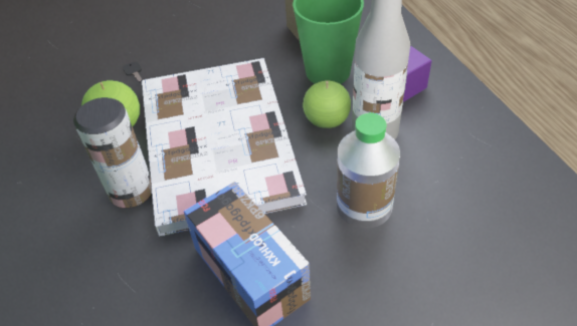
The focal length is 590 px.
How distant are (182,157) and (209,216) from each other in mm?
146

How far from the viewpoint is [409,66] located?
74.9cm

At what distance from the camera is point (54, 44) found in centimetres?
89.9

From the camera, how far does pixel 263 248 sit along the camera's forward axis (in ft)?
1.826

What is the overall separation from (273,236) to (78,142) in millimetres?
337

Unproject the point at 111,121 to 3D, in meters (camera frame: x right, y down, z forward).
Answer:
(-0.178, -0.041, 0.591)

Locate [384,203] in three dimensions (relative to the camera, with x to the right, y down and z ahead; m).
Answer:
(0.103, 0.043, 0.624)

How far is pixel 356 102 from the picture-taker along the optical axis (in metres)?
0.697

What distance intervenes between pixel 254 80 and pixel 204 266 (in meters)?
0.279

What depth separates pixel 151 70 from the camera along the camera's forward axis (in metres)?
0.847

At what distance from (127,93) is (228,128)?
0.441 feet

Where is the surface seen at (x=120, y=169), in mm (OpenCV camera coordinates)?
(-181, 7, 631)

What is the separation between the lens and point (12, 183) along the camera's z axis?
72.1 cm

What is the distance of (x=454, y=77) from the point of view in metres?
0.806

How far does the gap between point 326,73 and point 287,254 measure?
0.316 meters

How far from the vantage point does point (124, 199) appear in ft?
2.194

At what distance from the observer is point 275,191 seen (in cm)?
66.8

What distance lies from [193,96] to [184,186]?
0.151 m
